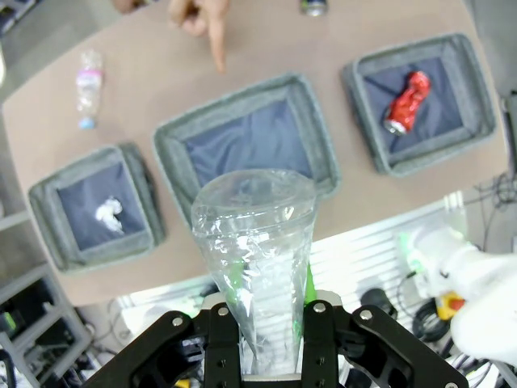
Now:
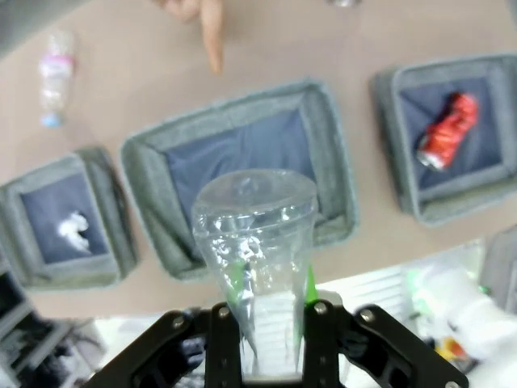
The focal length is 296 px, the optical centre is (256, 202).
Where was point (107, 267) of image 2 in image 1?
[139, 244]
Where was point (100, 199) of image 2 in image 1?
[135, 180]
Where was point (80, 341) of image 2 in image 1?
[100, 353]
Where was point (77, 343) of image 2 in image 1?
[97, 356]
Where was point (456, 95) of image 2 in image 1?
[411, 74]
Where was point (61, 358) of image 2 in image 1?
[83, 372]
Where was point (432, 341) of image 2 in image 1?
[432, 300]
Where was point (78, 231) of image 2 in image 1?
[113, 214]
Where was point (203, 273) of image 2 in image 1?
hidden
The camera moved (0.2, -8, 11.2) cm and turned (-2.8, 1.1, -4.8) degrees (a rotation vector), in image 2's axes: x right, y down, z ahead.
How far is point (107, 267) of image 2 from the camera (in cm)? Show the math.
Match in image 1: (139, 244)
Lens distortion: too large to triangulate
Depth ~ 48.4 cm
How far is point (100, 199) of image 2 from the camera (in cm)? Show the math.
Match in image 1: (135, 180)
Lens distortion: too large to triangulate
Depth ~ 40.1 cm
